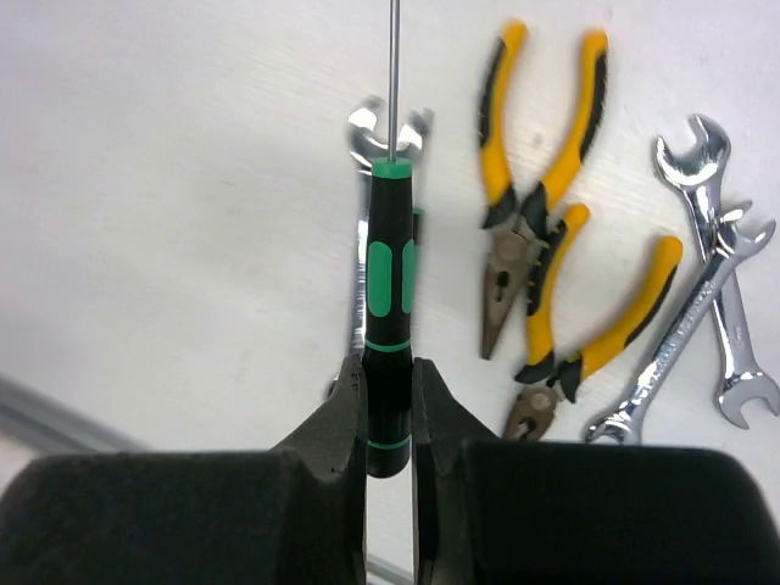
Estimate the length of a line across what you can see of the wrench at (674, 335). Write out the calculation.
Real span ≈ 12.0 cm
Edges: (610, 436), (740, 234)
Apparent span = √((740 - 610)² + (436 - 234)²) = 240 px
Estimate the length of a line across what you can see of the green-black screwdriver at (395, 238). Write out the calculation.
Real span ≈ 1.2 cm
Edges: (368, 238), (413, 239)
Apparent span = √((413 - 368)² + (239 - 238)²) = 45 px
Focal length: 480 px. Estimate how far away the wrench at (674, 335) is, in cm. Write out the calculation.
Distance = focal length · real span / apparent span = 480 · 12.0 / 240 = 24.0 cm
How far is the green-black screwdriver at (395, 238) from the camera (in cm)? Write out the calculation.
Distance = focal length · real span / apparent span = 480 · 1.2 / 45 = 12.8 cm
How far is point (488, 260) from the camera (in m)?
0.246
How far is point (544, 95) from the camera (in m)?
0.235
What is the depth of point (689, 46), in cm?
22.0
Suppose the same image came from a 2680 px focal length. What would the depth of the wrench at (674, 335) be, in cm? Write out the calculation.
Distance = focal length · real span / apparent span = 2680 · 12.0 / 240 = 134.0 cm
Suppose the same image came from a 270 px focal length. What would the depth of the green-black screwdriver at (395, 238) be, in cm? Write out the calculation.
Distance = focal length · real span / apparent span = 270 · 1.2 / 45 = 7.2 cm
